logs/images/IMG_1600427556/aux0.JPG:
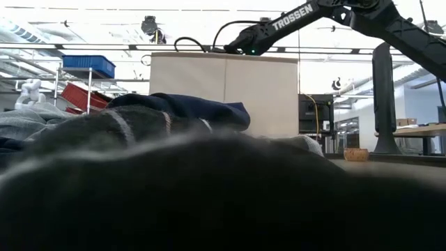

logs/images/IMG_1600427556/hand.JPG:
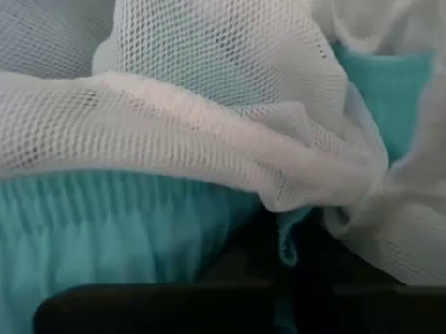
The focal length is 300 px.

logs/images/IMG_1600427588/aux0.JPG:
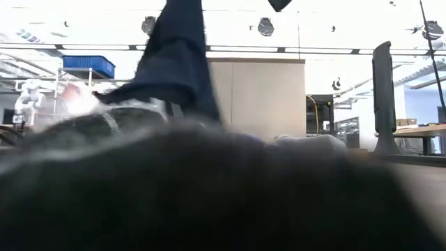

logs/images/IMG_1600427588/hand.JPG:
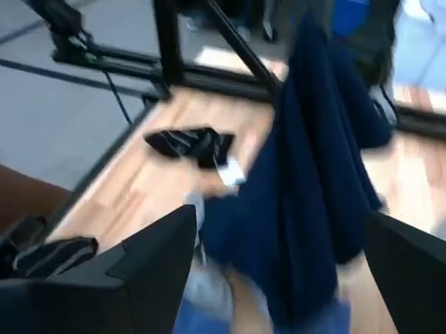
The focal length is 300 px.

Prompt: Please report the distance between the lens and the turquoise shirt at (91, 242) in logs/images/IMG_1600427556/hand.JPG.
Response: 3 in

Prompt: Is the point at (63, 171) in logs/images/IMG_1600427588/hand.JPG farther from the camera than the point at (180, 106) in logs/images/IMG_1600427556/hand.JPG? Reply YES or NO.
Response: YES

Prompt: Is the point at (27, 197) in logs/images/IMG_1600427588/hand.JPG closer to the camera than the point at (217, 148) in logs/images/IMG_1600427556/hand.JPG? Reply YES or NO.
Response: NO

